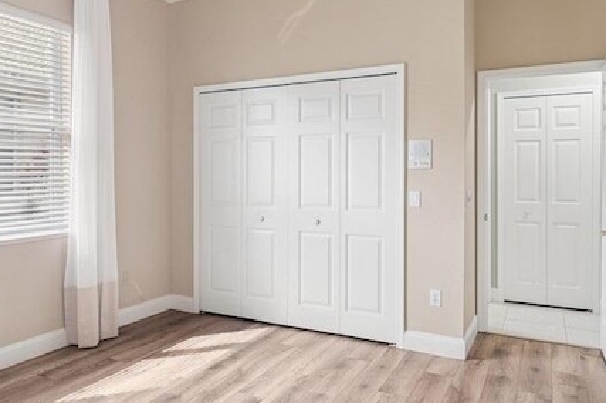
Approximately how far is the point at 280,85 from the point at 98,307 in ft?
7.38

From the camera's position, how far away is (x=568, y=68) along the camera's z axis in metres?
3.92

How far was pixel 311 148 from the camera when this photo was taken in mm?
4165

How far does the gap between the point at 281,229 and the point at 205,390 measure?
5.17 ft

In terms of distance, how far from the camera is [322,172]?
4.14 metres

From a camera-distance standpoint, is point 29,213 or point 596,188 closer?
point 29,213

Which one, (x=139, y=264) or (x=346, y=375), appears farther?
(x=139, y=264)

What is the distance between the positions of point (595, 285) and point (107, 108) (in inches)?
183

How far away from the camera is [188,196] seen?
4.75 metres

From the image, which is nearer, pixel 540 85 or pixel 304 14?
pixel 304 14

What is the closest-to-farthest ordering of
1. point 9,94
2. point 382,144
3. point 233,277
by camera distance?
1. point 9,94
2. point 382,144
3. point 233,277

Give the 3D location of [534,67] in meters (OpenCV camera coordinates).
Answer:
(1.73, -1.02, 3.99)

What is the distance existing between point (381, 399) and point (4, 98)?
3013mm

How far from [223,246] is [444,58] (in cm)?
241

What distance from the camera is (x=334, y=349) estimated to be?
3.87 m

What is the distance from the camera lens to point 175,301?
485 centimetres

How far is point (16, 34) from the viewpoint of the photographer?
3274 millimetres

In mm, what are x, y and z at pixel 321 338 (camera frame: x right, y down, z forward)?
(131, 1050, 4113)

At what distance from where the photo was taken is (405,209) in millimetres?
3847

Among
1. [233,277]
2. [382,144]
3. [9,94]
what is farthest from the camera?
[233,277]

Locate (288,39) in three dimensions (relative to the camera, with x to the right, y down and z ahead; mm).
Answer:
(-121, -1346, 4202)

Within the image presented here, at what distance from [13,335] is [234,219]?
75.7 inches

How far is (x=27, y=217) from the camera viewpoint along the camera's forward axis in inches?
135
